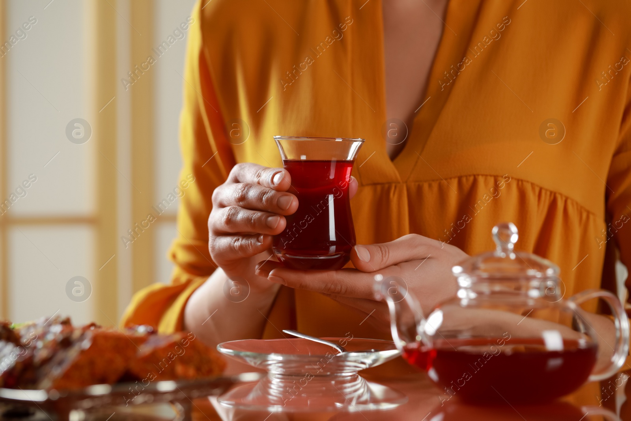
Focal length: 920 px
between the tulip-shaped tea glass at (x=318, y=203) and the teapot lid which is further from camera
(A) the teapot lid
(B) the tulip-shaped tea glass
B
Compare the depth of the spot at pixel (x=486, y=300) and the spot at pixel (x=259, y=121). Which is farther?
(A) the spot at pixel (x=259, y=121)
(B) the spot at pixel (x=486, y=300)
A
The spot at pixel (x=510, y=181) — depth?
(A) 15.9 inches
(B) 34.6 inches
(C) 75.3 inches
B
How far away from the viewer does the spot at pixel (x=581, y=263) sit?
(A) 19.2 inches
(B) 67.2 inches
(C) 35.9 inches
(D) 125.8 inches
C
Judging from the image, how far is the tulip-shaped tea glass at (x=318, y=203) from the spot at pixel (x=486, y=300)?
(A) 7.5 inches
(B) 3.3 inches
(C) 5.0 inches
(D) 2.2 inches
A
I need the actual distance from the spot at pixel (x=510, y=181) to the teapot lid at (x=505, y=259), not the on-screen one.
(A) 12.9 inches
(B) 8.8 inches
A
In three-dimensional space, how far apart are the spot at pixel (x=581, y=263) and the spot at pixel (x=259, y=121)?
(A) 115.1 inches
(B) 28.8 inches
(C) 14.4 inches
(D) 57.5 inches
C
